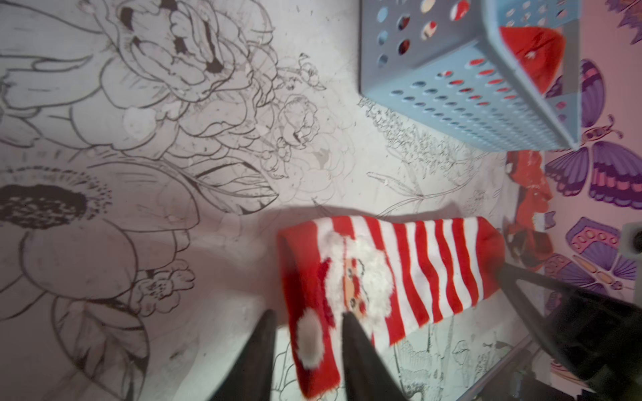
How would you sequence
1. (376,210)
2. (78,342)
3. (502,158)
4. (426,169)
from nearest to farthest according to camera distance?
(78,342) < (376,210) < (426,169) < (502,158)

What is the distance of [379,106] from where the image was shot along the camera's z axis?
0.184 metres

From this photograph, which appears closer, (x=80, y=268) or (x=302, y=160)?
(x=80, y=268)

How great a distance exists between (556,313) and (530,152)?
0.989 ft

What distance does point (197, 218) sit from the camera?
0.353 feet

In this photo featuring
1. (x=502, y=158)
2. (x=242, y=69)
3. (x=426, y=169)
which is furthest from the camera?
(x=502, y=158)

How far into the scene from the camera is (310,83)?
0.146 metres

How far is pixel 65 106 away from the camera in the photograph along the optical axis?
83mm

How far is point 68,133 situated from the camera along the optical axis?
0.083m

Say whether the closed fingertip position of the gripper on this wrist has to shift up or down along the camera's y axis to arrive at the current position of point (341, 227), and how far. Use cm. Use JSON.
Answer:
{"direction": "up", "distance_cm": 3.4}

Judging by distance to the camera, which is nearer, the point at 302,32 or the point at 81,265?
the point at 81,265

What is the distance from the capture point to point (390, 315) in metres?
0.145

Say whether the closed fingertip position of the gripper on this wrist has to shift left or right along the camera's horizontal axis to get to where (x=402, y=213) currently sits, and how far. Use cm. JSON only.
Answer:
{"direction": "right", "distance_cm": 8.3}

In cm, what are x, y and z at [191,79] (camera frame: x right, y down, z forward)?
(-5.6, -5.2, 10.7)

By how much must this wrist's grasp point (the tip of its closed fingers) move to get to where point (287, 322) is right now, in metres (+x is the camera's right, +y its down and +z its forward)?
(-0.014, 0.020, 0.039)

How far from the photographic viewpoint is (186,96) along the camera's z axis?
10.6 centimetres

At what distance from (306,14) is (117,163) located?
13.4 centimetres

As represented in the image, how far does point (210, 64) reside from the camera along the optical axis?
11.2 cm

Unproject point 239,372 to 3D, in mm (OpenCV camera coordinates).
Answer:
(-20, 47, 63)

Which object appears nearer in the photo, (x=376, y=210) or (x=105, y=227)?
(x=105, y=227)

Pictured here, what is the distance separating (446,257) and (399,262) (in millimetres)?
63

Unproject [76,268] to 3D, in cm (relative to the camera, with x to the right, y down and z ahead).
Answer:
(-8.7, 2.5, 8.4)

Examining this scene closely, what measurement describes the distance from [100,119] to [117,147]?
0.036ft

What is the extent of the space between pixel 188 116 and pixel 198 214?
0.143 feet

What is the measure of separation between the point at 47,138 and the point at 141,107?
3.1 centimetres

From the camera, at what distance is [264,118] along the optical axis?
0.420 ft

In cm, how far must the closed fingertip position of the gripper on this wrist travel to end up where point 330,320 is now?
2.3
